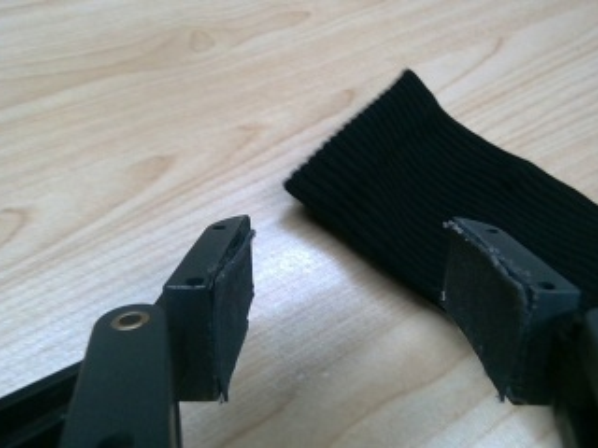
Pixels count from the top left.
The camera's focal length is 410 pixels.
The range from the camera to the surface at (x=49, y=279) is 5 in.
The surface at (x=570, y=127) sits 7 in from the camera.
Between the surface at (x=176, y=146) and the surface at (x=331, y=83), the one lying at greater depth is the surface at (x=331, y=83).
